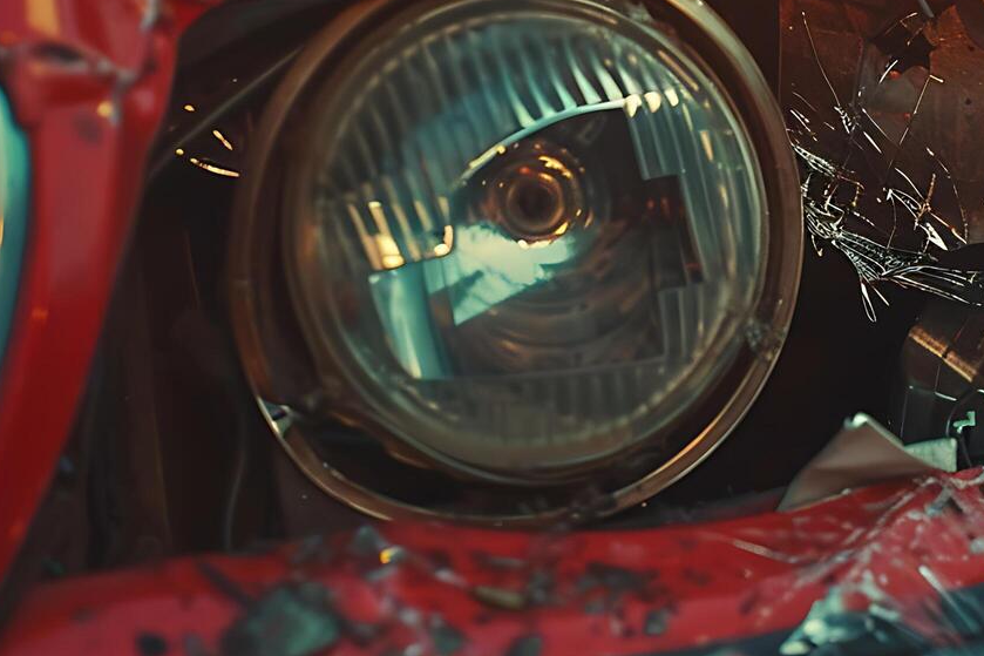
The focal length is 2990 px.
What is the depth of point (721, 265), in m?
1.041
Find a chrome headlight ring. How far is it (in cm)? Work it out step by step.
Position in the image: (515, 242)
Edges: (294, 461), (731, 29)
Span in the image = √((731 - 294)² + (461 - 29)²) = 614 px
Actual span ≈ 21.0 cm
Distance = focal length · actual span / span in the image = 2990 · 21.0 / 614 = 102.3 cm
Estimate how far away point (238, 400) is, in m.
1.033
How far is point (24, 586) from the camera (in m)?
0.956
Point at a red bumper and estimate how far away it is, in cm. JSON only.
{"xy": [629, 636], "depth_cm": 96.1}
